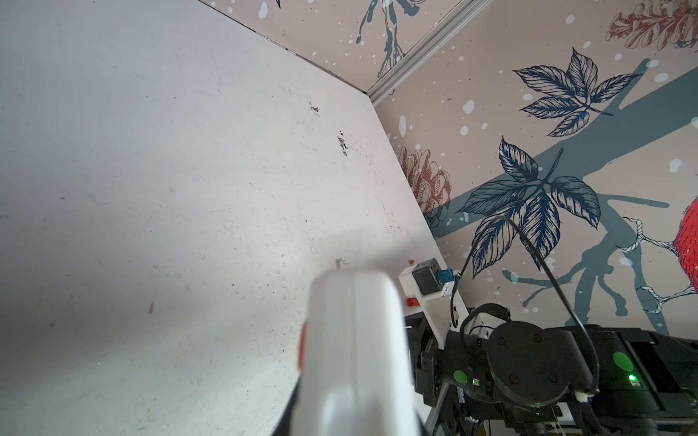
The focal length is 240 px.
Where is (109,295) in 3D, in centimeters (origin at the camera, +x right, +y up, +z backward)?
(-17.8, -5.8, -18.3)

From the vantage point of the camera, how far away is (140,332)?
188 mm

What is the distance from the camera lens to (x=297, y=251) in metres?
0.33

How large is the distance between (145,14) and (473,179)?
2.453ft

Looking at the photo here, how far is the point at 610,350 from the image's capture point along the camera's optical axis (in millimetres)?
231

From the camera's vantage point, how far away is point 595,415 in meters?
0.22

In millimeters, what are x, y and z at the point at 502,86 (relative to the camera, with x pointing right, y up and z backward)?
(407, 310, -644)

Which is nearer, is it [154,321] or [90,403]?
[90,403]

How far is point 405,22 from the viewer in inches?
26.13

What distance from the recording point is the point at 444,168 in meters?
0.75

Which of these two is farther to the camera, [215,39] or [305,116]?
[305,116]

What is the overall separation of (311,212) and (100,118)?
245mm

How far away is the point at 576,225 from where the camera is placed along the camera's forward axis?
1.903ft

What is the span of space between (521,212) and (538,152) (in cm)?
14.6

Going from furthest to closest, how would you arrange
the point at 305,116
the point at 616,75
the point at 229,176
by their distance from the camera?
the point at 616,75, the point at 305,116, the point at 229,176

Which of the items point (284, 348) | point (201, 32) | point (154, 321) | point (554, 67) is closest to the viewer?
point (154, 321)

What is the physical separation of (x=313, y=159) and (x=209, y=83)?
18.5cm

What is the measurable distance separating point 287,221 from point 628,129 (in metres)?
0.72

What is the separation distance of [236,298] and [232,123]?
0.22 m

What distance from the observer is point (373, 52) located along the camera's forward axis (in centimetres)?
71.0

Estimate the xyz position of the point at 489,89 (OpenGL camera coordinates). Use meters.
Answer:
(0.384, 0.313, -0.664)

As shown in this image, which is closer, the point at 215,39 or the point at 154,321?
the point at 154,321

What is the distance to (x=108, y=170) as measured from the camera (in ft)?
0.70
